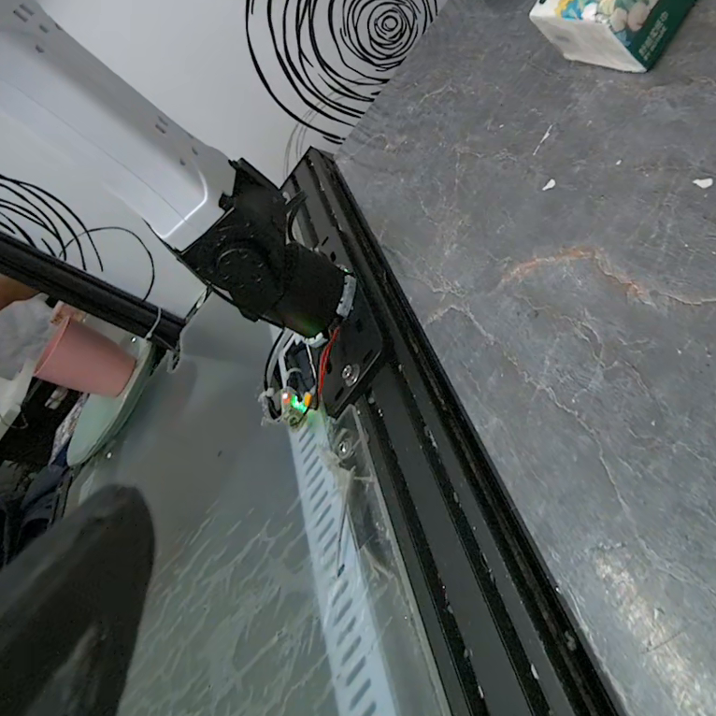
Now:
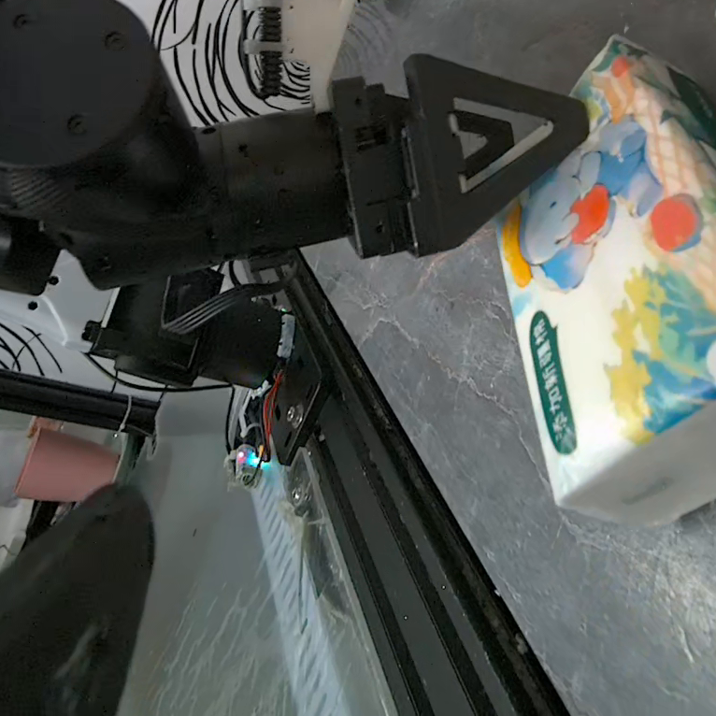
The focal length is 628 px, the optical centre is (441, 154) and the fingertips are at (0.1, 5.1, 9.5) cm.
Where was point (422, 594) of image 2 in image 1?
[475, 572]
